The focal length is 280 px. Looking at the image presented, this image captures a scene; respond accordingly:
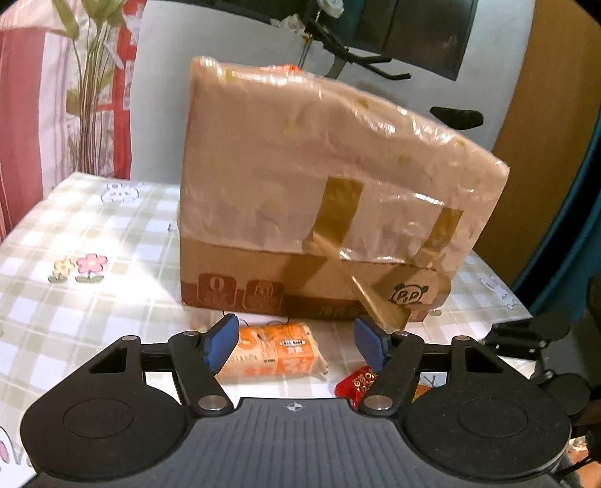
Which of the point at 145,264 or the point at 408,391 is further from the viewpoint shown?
the point at 145,264

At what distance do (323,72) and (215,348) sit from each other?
5.860ft

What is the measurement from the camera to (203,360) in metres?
0.082

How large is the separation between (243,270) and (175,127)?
113.3 centimetres

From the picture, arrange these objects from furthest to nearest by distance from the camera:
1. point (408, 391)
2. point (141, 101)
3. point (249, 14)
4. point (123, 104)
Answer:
point (249, 14)
point (141, 101)
point (123, 104)
point (408, 391)

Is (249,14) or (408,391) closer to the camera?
(408,391)

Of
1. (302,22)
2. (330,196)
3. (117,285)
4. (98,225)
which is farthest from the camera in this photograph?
(302,22)

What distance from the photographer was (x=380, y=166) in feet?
0.639

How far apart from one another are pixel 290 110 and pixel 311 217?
8.4cm

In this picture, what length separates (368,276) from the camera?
0.263 m

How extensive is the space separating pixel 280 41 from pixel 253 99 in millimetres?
1546

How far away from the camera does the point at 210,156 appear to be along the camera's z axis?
179mm

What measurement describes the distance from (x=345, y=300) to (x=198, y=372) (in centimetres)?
22.3

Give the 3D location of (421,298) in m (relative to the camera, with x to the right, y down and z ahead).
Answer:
(0.146, 0.052, 0.300)

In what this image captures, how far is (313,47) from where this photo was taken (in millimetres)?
1402

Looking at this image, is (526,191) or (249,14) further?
(249,14)

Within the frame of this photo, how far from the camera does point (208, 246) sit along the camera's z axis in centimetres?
22.3

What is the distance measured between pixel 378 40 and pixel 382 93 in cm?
40.8

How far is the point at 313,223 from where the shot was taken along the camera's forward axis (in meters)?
0.219

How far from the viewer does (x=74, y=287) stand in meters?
0.239

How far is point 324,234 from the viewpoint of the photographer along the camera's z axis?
0.744ft

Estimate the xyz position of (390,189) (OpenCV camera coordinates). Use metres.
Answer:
(0.074, -0.050, 0.209)

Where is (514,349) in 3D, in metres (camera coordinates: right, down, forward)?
(0.189, 0.084, 0.177)
